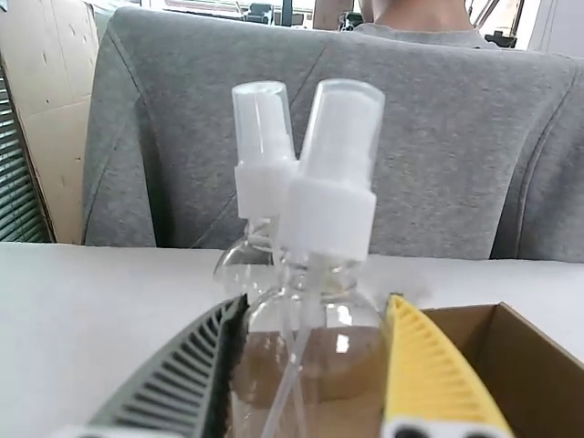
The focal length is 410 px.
Tell me how far into the scene the bottle at <307, 374> sits, measured from the camera. Give it in centimeters. A rough figure will do. Return JSON.
Answer: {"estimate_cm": 10}
From the camera's point of view, is the spot at <54, 299> more than 10 centimeters away? Return JSON.
Answer: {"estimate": true}
Quick one: how much further out is the cardboard box at <539, 364> than the spot at <456, 372>? Give it in centimeters. A rough figure will do. Return JSON.
Answer: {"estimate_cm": 9}
how far between the cardboard box at <539, 364> and the bottle at <307, 374>
Give it in centimeters. A rough figure will do. Return JSON.
Answer: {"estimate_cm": 13}
In this picture, how far from the camera is the spot at <138, 320>? Give it in centimeters. A rough figure will do. Return JSON.
Answer: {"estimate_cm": 26}
Quick one: depth of the spot at <534, 378>? Give it in centimeters. A rough figure will do. Return JSON.
Answer: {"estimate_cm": 18}
How far back from the lens is the spot at <214, 184>? Give it in centimeters. A rough figure will do. Return JSON.
Answer: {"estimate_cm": 35}
Estimate how far the spot at <214, 184> lies from the spot at <456, 372> in the physical scene. Give it in centimeters. A rough figure will do. Return JSON.
Answer: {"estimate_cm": 29}
